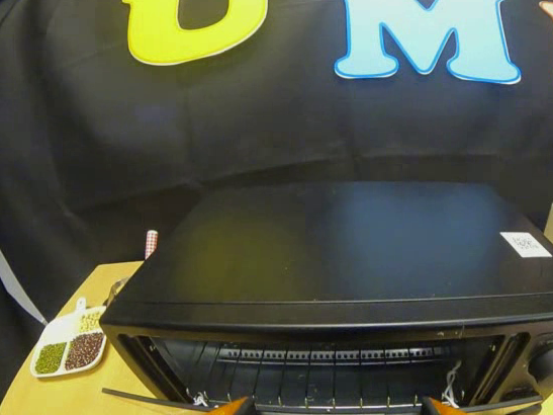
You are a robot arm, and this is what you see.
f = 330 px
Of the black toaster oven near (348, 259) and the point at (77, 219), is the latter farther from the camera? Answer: yes
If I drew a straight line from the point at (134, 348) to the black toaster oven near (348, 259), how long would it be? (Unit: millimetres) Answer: approximately 159 mm
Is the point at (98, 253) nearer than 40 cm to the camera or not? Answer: no
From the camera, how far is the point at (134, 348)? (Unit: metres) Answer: approximately 0.186 m
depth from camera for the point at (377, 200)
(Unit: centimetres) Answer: approximately 28.3 cm
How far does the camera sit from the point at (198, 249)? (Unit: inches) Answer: approximately 9.3 in
